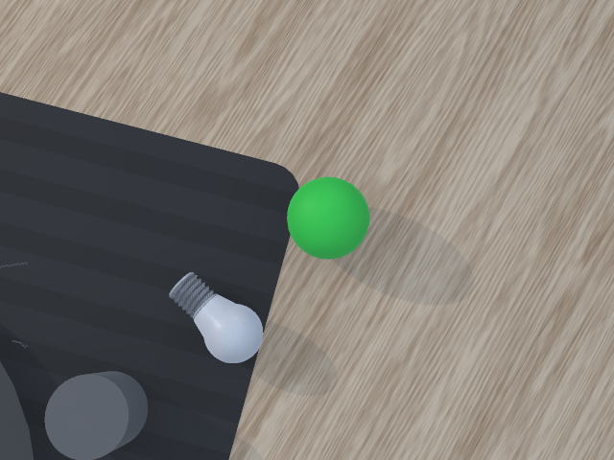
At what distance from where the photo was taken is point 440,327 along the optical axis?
0.344 meters

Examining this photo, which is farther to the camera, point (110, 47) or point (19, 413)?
point (110, 47)

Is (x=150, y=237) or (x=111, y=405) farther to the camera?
(x=150, y=237)

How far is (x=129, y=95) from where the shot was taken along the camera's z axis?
1.193ft

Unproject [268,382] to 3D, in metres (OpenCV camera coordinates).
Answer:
(-0.019, 0.075, 0.339)

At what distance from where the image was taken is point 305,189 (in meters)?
0.322

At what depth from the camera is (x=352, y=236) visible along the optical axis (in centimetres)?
31.8

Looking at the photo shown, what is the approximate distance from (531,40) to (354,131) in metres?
0.108

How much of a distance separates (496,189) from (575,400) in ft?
0.365

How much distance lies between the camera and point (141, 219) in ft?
1.155

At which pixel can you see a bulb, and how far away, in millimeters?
(220, 320), 318 millimeters

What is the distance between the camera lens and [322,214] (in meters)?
0.312

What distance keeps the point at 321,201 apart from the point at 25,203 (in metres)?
0.156

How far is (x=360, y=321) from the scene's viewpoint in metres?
0.344

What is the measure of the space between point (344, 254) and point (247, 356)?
0.066 metres

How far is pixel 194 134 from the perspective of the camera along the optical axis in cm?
36.0

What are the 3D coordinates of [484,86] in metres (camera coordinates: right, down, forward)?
(0.094, -0.076, 0.365)

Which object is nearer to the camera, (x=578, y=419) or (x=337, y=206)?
(x=337, y=206)

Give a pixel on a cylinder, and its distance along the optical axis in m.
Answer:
[95, 414], 0.300 m
